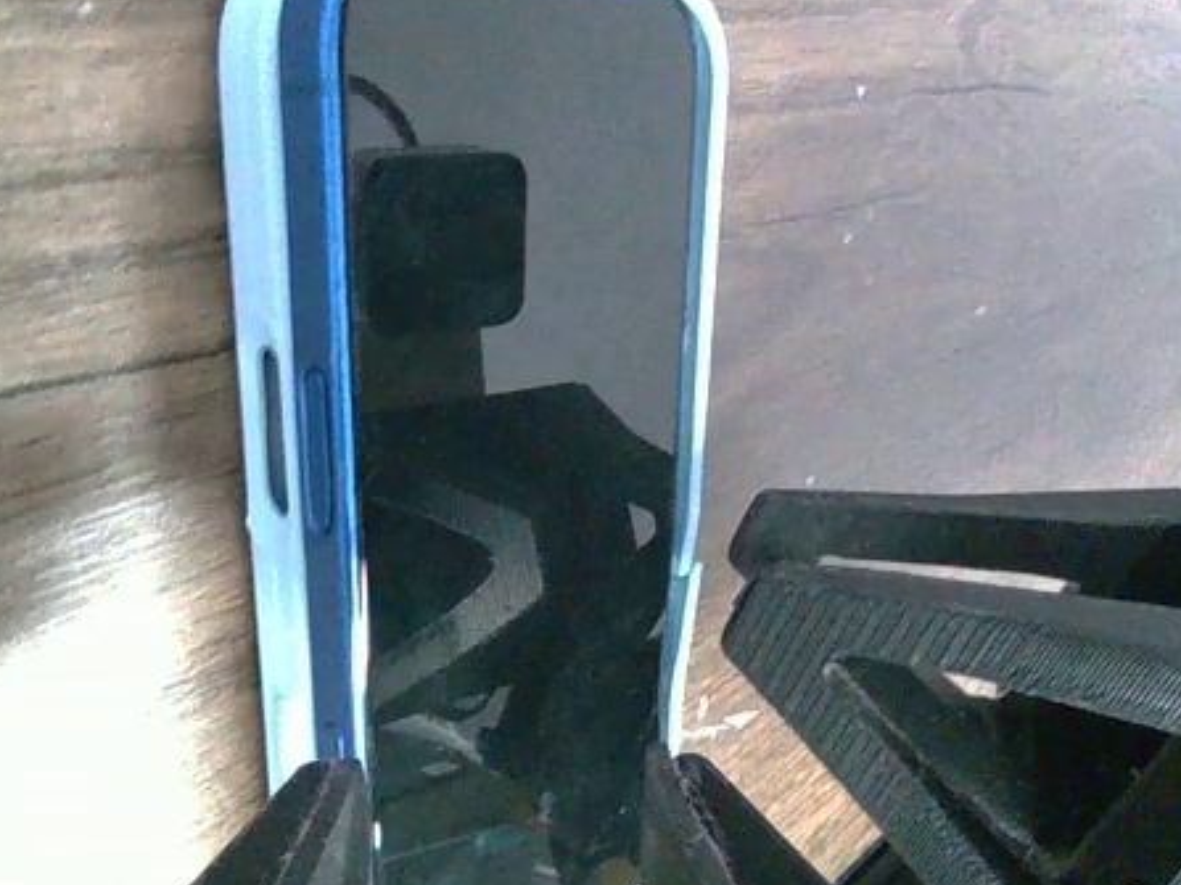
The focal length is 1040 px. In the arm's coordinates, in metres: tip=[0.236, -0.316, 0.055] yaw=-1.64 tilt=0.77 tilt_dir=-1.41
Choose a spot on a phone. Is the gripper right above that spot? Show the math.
Phone: pixel (474, 109)
Spot straight below the gripper: (296, 684)
Gap right in the picture ≈ 0.024 m
Gap up in the picture ≈ 0.064 m
Picture right, in the arm's axes = (cos(yaw), sin(yaw)) = (cos(-1.64), sin(-1.64)) = (-0.069, -0.998)
Picture up, in the arm's axes = (-sin(yaw), cos(yaw)) = (0.998, -0.069)
Move = gap right × picture right + gap up × picture up = 0.024 × (-0.069, -0.998) + 0.064 × (0.998, -0.069) = (0.062, -0.028) m
Goal = tip + move = (0.236, -0.316) + (0.062, -0.028) = (0.298, -0.344) m
Length of the move = √(0.062² + (-0.028)²) = 0.068 m
Lined up (within 0.02 m)? 0.068 ≥ 0.02, so no
